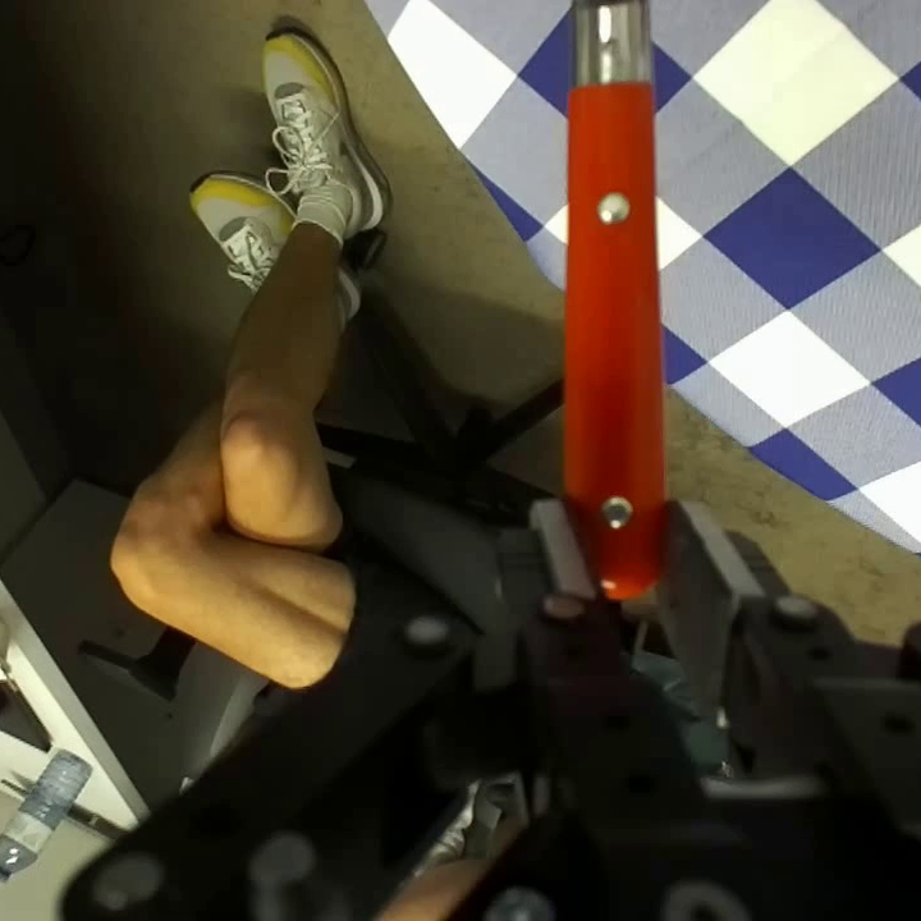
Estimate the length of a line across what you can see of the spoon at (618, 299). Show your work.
True size ≈ 1.6 cm
Edge pixels: (566, 300), (660, 299)
Size in pixels = sqrt((660 - 566)^2 + (300 - 299)^2) = 94 px
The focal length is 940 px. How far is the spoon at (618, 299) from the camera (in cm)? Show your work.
Depth = focal length * true size / size in pixels = 940 * 1.6 / 94 = 16.0 cm
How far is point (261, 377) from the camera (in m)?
1.087
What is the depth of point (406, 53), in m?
0.338
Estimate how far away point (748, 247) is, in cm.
33.8
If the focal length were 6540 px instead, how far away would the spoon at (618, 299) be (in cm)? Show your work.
Depth = focal length * true size / size in pixels = 6540 * 1.6 / 94 = 111.3 cm
